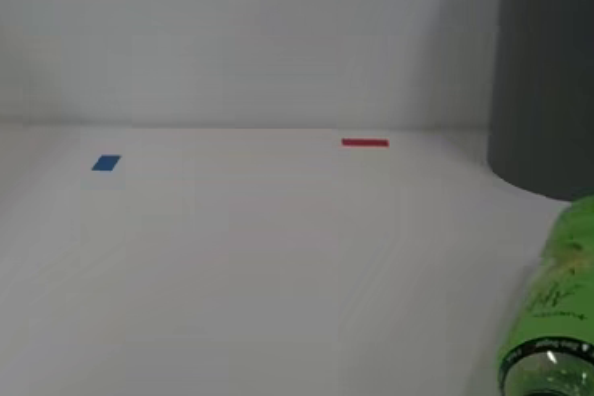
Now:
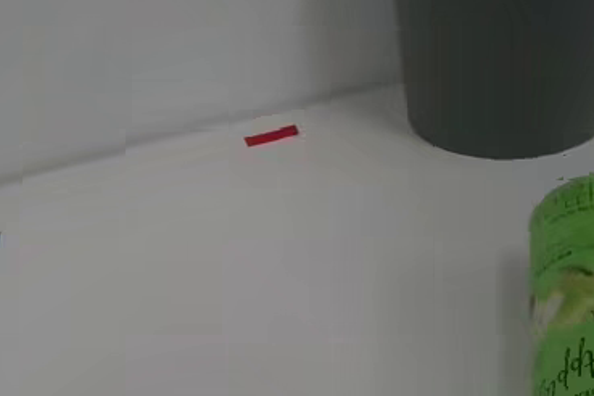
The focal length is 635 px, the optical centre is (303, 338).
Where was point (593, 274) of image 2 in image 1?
[583, 249]
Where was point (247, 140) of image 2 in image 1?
[343, 141]
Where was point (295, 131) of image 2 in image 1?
[386, 143]
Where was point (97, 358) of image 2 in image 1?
[167, 248]
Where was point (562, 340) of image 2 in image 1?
[541, 285]
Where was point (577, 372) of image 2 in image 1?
[542, 303]
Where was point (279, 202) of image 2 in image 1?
[354, 186]
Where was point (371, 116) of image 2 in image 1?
[455, 148]
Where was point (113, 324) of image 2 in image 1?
[188, 230]
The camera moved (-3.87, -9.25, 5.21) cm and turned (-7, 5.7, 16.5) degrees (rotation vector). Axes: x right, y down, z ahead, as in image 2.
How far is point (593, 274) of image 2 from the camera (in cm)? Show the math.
Same point in image 1: (583, 249)
Lens distortion: small
Corrected for the turn = (583, 249) rotated by (7, -5.7, -16.5) degrees = (472, 106)
Disparity in y = 106 - 274 = -168 px
Pixels from centre = 106 - 338 = -232 px
Depth = (focal length * move down - pixels from centre * move ahead) / disparity = (635 * (-9.25) - (-232) * 5.21) / (-168) = (-5873.75 - (-1208.72)) / (-168) = -4665.03 / (-168) = 27.8 cm
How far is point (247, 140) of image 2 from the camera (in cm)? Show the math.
Same point in image 1: (343, 141)
Lens distortion: small
Corrected for the turn = (343, 141) rotated by (7, -5.7, -16.5) degrees = (209, 58)
Disparity in y = 58 - 140 = -82 px
Pixels from centre = 58 - 338 = -280 px
Depth = (focal length * move down - pixels from centre * move ahead) / disparity = (635 * (-9.25) - (-280) * 5.21) / (-82) = (-5873.75 - (-1458.8)) / (-82) = -4414.95 / (-82) = 53.8 cm
